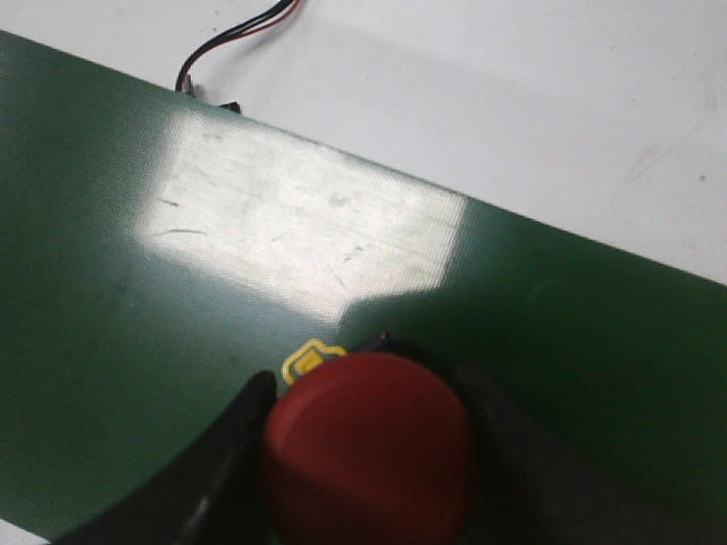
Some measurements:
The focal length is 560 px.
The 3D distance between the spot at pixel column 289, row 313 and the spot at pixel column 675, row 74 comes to 0.203 metres.
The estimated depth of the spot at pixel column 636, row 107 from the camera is 0.249 metres.
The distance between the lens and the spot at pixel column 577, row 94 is 0.252 metres.
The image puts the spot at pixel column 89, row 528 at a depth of 0.064 metres.
